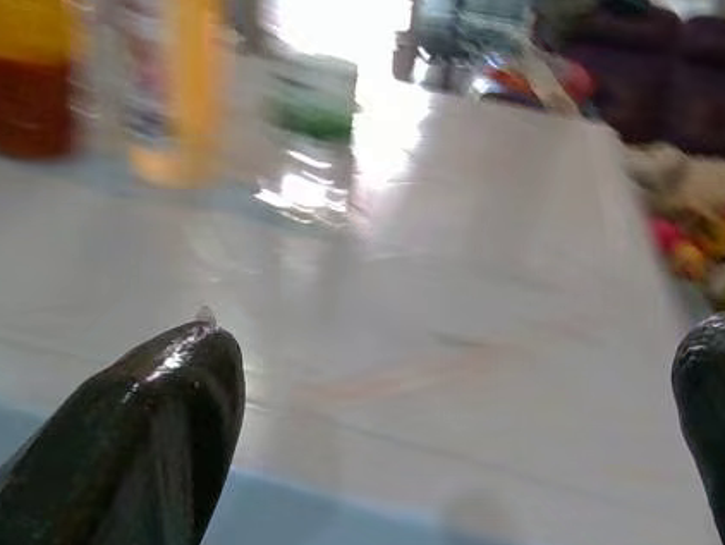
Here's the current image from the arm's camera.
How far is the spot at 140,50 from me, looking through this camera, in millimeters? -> About 387mm from the camera.
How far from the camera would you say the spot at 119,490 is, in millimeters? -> About 64mm from the camera.
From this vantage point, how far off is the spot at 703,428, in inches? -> The camera is 3.5in from the spot at 703,428.
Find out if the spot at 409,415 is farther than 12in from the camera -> no
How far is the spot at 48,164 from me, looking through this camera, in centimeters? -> 41.7cm from the camera.
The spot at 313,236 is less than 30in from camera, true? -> yes
